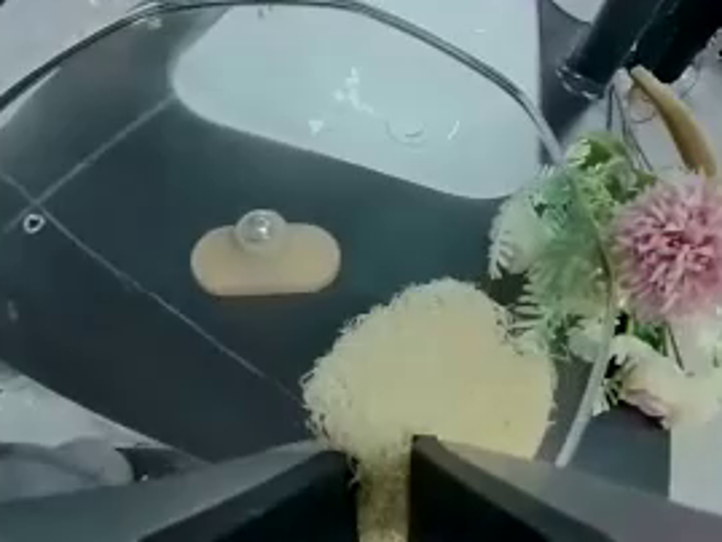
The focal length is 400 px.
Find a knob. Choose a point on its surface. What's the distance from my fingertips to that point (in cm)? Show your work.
Where the fingertips would meet: pixel (369, 433), depth ~ 10.7 cm
Knob: pixel (259, 258), depth ~ 20.1 cm
Forward = object depth - fingertip depth = 20.1 - 10.7 = 9.4 cm
Right of the fingertips ~ -6.3 cm
Down from the fingertips ~ -4.5 cm
Straight-line distance = sqrt(forward**2 + right**2 + down**2) = sqrt(9.4**2 + (-6.3)**2 + (-4.5)**2) = 12.2 cm
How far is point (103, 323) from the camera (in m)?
0.17
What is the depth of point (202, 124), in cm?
24.6
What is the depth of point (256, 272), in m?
0.20
